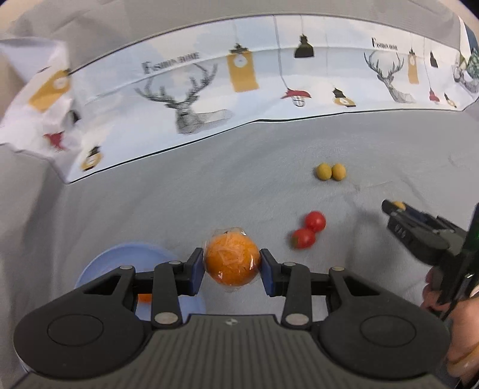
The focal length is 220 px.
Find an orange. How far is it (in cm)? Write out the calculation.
Location: (232, 255)
Edges: (204, 258), (260, 258)
Size in pixels = 260 - 204 = 56 px
Physical size ≈ 3.3 cm
Depth = focal length × physical size / size in pixels = 220 × 3.3 / 56 = 13.0 cm
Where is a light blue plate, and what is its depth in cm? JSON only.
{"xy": [142, 255], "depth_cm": 28.0}
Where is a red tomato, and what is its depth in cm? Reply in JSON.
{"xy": [315, 220], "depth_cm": 29.2}
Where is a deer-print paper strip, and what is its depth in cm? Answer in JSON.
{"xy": [190, 122], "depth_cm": 44.6}
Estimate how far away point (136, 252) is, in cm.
28.1
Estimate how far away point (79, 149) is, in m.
0.44
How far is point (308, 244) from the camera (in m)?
0.28
